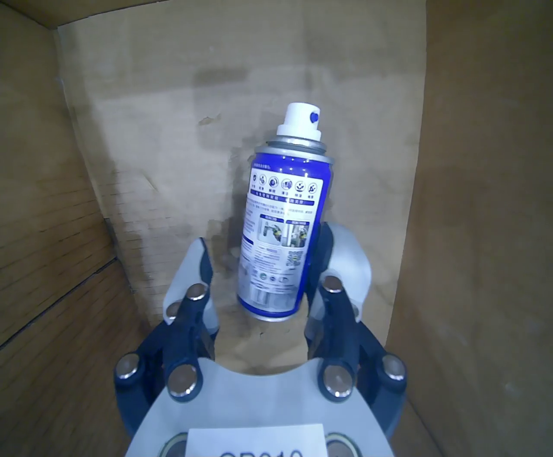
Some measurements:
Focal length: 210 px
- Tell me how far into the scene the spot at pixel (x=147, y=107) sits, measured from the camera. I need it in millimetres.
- 123 mm.
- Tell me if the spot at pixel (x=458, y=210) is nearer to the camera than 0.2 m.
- Yes.
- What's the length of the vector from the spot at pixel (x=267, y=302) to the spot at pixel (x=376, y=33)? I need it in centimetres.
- 17.1 cm.
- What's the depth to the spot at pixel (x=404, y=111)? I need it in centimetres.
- 13.3 cm.
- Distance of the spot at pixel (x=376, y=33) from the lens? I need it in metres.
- 0.118 m.
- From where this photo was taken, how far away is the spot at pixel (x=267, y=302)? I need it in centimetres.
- 11.2 cm.
